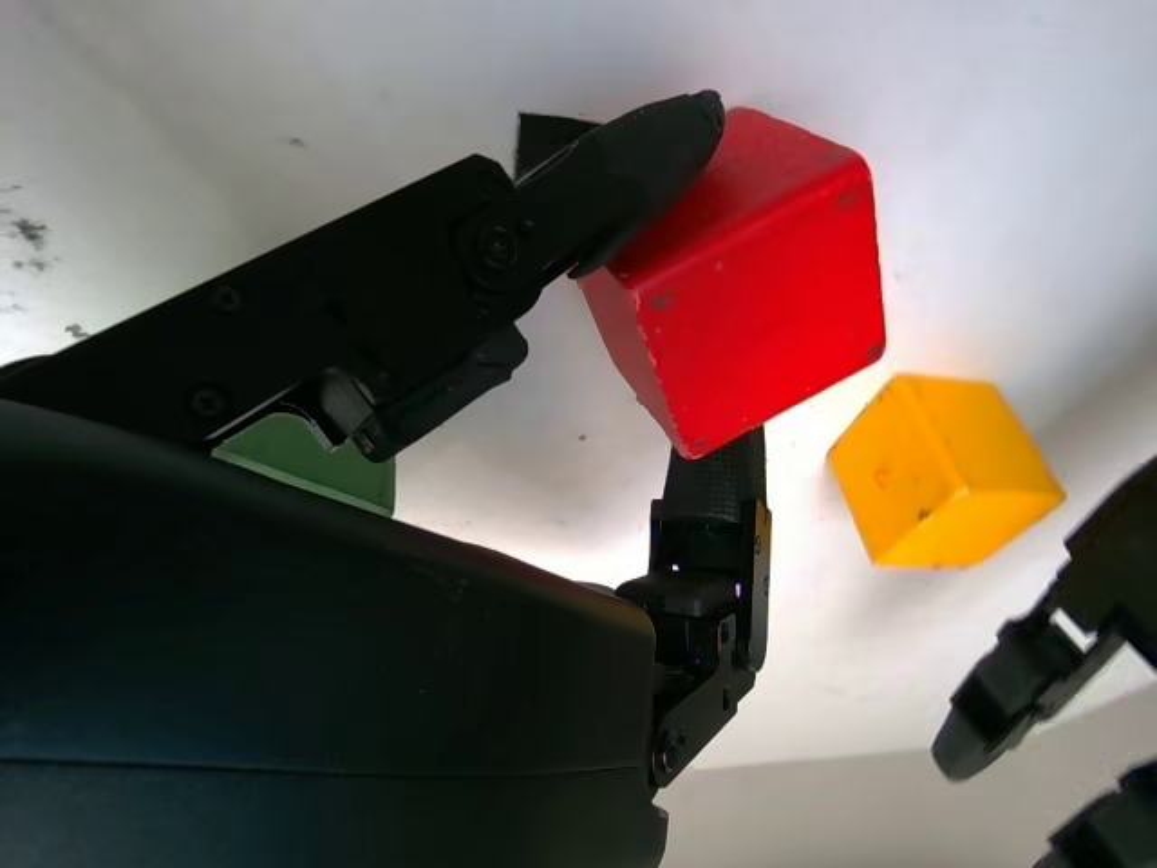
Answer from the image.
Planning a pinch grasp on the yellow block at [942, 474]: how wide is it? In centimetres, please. About 6.4 cm.
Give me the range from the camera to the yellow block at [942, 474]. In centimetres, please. About 21.8 cm.
